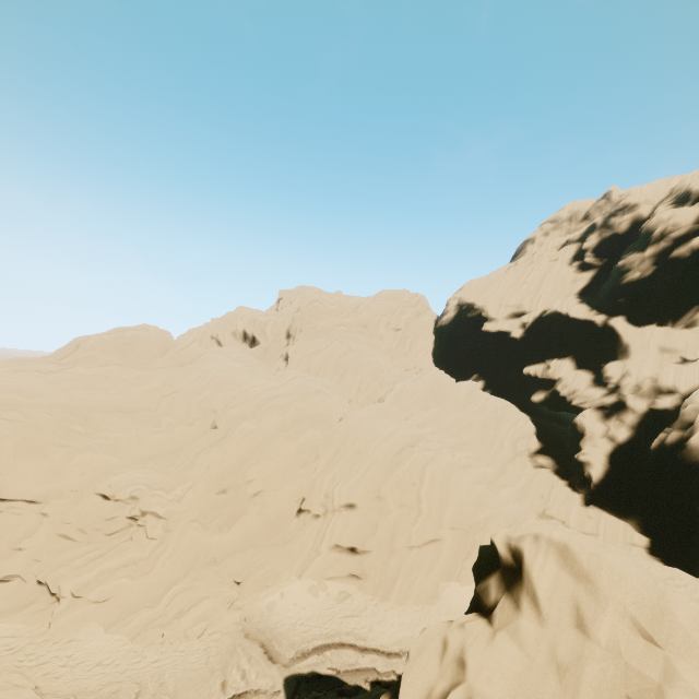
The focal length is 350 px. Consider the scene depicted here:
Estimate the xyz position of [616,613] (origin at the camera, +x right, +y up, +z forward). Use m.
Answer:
(4.29, -4.24, 5.61)

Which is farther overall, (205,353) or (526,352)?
(526,352)

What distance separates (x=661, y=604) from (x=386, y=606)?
66.0 ft

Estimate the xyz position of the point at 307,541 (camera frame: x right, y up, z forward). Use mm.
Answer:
(-2824, -12871, 23469)

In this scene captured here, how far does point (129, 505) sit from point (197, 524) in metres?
4.00

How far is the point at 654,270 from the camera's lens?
29.0 meters

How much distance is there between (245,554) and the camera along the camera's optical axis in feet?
70.5

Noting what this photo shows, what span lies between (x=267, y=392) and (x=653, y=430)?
28.6 meters

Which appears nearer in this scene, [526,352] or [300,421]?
[300,421]

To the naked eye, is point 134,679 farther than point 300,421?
No

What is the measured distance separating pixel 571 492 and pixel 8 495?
120 ft

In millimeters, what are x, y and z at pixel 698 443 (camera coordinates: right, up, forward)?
(21466, -5812, 21500)

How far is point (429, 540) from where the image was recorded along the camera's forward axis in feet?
77.9

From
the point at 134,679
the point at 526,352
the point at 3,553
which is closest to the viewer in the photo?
the point at 134,679

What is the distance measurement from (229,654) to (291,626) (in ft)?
11.3

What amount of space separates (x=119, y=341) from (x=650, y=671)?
34.3 m

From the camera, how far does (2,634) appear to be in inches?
653

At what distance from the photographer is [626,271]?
31172 mm

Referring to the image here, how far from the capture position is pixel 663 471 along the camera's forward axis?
23.6 metres

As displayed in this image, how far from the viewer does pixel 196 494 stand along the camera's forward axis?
21812 millimetres

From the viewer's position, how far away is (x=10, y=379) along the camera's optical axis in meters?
22.1

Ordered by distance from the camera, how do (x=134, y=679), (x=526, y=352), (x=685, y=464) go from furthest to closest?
1. (x=526, y=352)
2. (x=685, y=464)
3. (x=134, y=679)

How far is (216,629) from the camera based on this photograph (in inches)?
715
